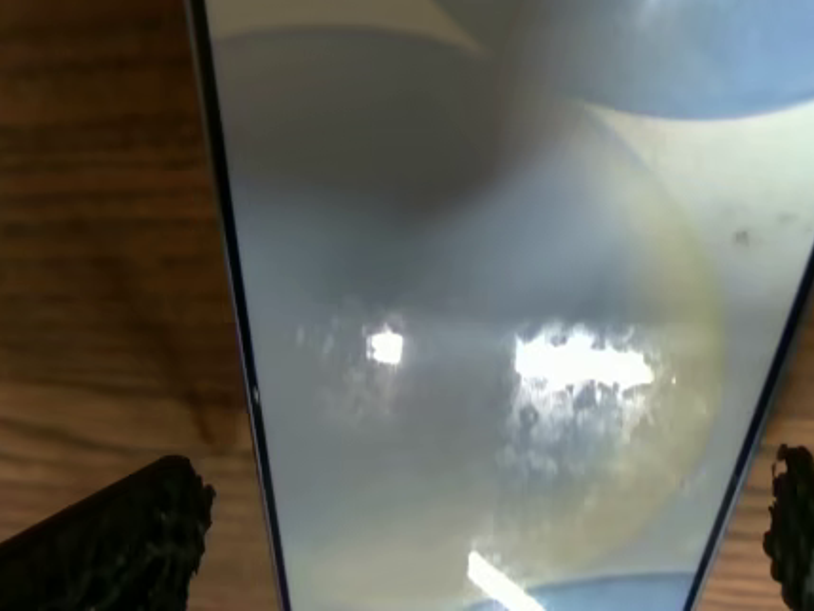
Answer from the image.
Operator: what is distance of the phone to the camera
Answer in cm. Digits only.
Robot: 7.5
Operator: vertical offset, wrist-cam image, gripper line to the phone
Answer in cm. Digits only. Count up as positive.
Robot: 5.6
